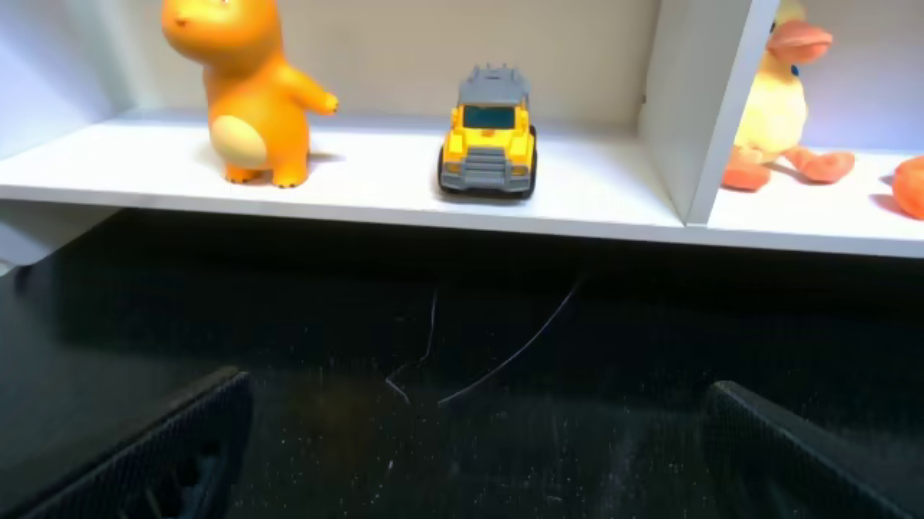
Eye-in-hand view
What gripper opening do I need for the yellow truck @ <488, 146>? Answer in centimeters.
About 5.3 cm.
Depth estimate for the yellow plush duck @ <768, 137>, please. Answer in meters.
0.318 m or so.
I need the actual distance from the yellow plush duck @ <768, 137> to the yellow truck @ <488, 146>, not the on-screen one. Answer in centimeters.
That's roughly 19.8 cm.
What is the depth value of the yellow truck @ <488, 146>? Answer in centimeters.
It's 28.4 cm away.
